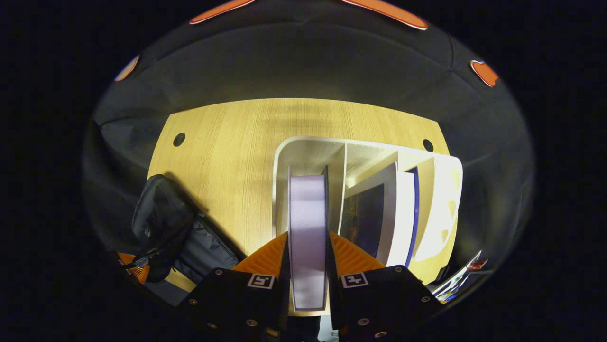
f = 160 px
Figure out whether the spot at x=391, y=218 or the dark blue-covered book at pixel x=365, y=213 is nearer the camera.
Pretty sure it's the spot at x=391, y=218.
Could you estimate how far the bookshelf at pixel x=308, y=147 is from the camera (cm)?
Depth: 19.8 centimeters.
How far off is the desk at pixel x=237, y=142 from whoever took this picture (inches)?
I'd estimate 14.6 inches.
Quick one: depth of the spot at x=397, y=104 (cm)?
Looks like 36.4 centimeters.
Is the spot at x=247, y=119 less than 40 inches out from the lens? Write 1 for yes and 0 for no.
1
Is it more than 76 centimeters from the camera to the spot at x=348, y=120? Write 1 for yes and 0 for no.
0
